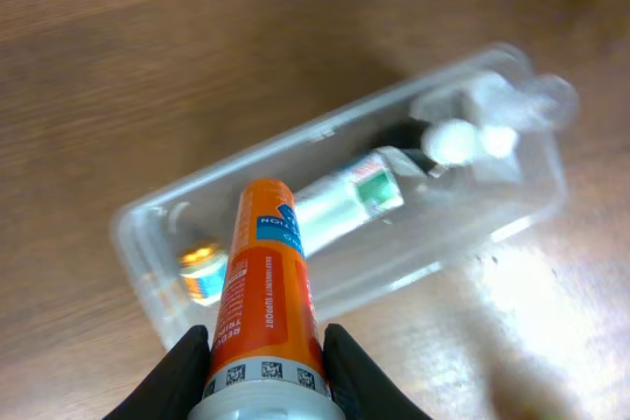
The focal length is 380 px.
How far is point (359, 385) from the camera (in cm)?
6.5
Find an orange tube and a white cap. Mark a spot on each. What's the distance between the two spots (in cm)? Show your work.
Orange tube: pixel (265, 342), depth ≈ 8.2 cm
White cap: pixel (267, 400), depth ≈ 6.9 cm
Offset across the image ≈ 0.6 cm
Depth offset = 8.2 − 6.9 = 1.3 cm
Total distance = √(offset across the image² + depth offset²) = √(0.6² + 1.3²) = 1.4 cm
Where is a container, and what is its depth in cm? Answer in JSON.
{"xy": [483, 205], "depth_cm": 38.6}
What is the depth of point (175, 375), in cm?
6.9
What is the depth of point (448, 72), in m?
0.368
